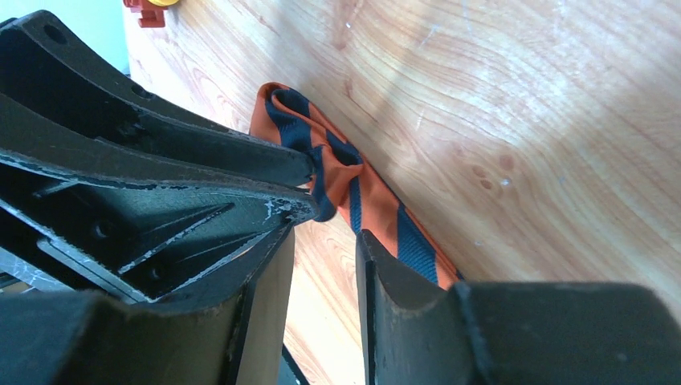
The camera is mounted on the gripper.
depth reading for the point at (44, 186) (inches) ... 4
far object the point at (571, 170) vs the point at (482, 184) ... point at (482, 184)
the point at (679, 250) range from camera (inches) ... 4
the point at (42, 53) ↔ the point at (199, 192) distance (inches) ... 3
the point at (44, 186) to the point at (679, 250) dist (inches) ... 7
